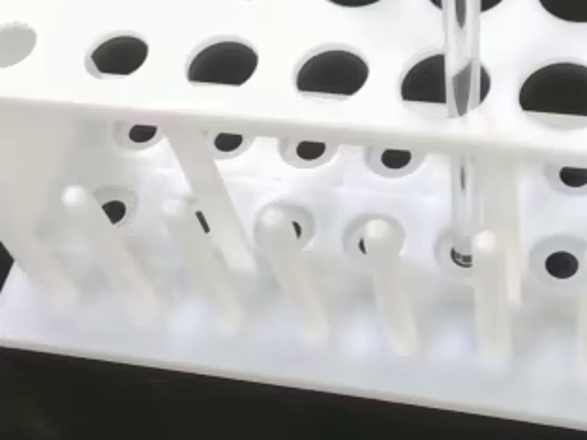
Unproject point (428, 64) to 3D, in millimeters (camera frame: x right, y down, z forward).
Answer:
(33, -39, 281)

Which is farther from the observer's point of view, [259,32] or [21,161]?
[21,161]

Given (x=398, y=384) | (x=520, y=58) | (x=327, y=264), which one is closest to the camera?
(x=520, y=58)

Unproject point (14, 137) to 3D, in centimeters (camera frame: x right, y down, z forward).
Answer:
(-7.8, -2.3, 33.1)

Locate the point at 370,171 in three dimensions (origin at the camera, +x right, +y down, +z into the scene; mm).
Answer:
(24, -16, 362)

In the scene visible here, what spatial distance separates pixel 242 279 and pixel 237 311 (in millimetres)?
11

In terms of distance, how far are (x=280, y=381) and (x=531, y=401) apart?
73 millimetres

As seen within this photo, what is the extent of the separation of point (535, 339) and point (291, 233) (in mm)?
82

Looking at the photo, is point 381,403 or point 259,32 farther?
point 381,403

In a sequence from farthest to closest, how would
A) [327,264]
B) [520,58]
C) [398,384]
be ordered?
[327,264] > [398,384] > [520,58]

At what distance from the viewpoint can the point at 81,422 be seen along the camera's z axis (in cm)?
34.2

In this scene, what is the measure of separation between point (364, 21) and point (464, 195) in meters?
0.06

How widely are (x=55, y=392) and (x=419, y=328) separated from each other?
110 mm

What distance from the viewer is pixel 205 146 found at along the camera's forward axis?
11.57 inches

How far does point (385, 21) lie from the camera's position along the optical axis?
28.5 centimetres

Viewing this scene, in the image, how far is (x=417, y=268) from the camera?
1.121 ft

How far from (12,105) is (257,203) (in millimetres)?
93

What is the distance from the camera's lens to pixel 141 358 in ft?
1.13

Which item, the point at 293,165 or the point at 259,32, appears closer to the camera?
the point at 259,32

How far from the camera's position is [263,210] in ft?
1.18

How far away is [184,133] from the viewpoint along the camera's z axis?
289 mm

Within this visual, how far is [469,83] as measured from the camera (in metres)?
0.26

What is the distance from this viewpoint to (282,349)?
1.100ft
